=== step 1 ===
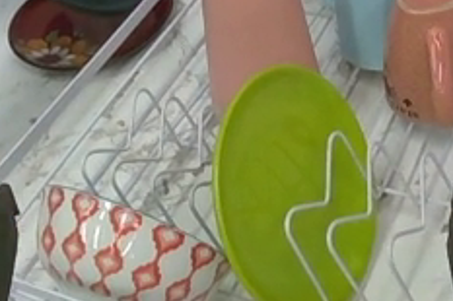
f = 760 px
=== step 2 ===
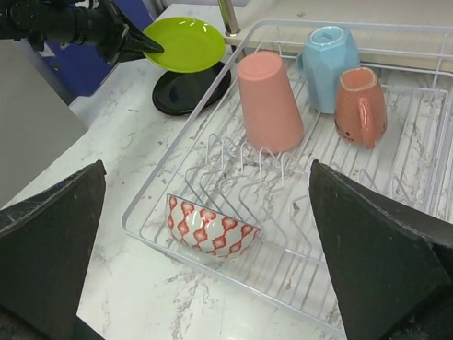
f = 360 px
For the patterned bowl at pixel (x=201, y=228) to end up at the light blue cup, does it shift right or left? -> Right
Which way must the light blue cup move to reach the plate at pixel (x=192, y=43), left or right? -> Left
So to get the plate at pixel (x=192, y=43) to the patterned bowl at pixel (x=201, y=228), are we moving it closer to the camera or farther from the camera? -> Closer
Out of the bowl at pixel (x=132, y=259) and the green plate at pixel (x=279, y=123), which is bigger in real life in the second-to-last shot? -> The green plate
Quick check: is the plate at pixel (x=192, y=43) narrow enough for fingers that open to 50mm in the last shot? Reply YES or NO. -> NO
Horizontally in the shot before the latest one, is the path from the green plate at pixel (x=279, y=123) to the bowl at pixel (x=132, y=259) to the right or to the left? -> Left
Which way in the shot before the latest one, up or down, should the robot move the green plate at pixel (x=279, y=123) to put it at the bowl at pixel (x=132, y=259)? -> Down
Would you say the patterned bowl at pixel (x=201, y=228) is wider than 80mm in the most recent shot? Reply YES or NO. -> NO
